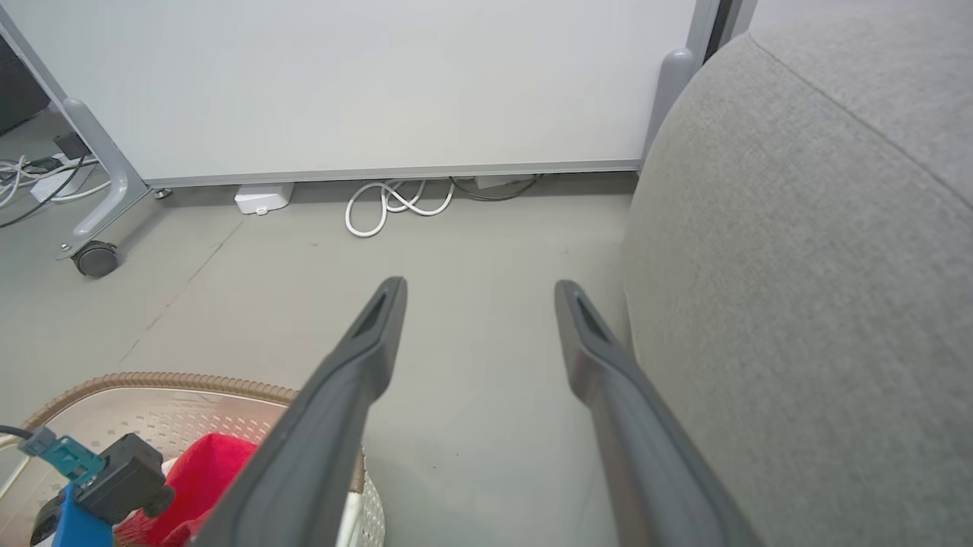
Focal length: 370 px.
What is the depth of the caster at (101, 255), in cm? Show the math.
Actual span ≈ 6.8 cm
Edges: (80, 272), (115, 246)
Apparent span = sqrt((115 - 80)^2 + (272 - 246)^2) = 44 px
Distance = focal length * actual span / apparent span = 370 * 6.8 / 44 = 57.2 cm
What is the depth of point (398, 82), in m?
0.54
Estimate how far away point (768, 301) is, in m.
0.15
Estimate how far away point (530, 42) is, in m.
0.49
